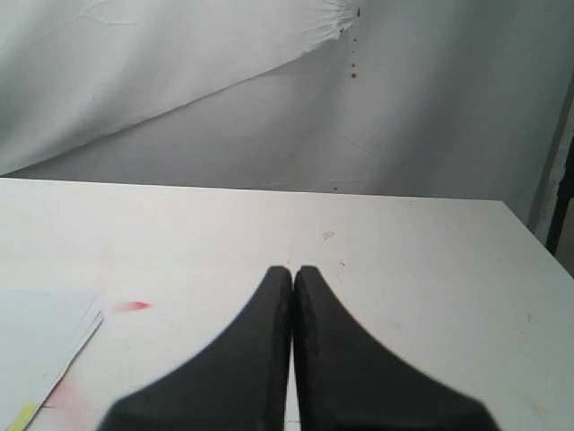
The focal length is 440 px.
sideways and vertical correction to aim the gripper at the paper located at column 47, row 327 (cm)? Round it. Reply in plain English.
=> The end effector points straight at the paper located at column 47, row 327 after shifting 21 centimetres to the left and 17 centimetres down.
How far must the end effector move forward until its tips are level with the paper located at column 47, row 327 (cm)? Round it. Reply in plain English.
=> The forward offset of the paper located at column 47, row 327 from the gripper's fingertips along the approach axis is 23 centimetres.
